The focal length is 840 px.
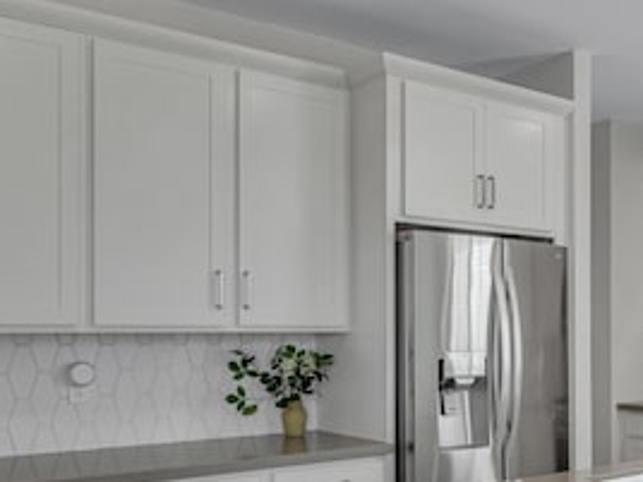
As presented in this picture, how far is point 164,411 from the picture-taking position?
3478mm

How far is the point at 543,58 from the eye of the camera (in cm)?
407

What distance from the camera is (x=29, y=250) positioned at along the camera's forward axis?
3.00 meters

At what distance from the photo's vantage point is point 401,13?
3542mm

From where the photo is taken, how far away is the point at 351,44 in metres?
3.99

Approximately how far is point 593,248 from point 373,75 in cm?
231

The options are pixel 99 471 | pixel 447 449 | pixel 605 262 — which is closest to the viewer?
pixel 99 471

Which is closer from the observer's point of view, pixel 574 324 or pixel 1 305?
pixel 1 305

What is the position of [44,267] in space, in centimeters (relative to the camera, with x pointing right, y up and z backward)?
(-92, -10, -302)

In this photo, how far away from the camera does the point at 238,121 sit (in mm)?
3434

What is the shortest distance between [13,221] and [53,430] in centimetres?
82

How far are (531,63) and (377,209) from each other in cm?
128

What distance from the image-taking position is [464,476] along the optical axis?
133 inches

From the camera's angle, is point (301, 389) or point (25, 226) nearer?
point (25, 226)

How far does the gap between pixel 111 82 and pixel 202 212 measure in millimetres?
548

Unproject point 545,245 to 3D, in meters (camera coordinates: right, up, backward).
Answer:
(1.00, -0.02, -3.67)

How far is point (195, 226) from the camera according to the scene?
3.30 meters

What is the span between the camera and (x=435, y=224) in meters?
3.57

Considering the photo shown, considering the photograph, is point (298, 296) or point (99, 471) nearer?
point (99, 471)

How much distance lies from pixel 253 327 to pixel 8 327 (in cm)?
88

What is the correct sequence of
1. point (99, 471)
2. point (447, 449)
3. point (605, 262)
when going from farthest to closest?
point (605, 262), point (447, 449), point (99, 471)

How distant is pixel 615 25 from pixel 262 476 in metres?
2.39

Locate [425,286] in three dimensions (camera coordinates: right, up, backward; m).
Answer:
(0.43, -0.19, -3.39)
